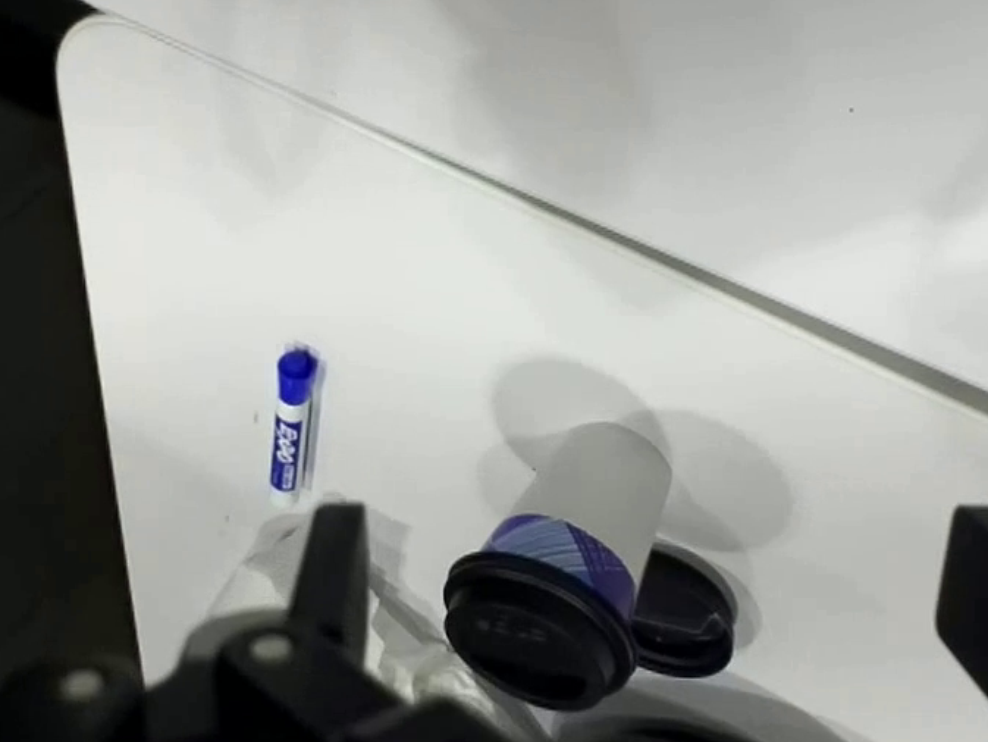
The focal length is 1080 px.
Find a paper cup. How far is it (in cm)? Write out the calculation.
Location: (608, 479)
Edges: (525, 700), (579, 428)
Apparent size = √((579 - 525)² + (700 - 428)²) = 277 px
Real size ≈ 11.7 cm
Distance from the camera = focal length × real size / apparent size = 1080 × 11.7 / 277 = 45.6 cm
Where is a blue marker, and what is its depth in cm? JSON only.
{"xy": [289, 423], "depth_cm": 54.6}
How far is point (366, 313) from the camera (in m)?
0.483
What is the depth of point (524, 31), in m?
0.352
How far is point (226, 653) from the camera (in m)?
0.114
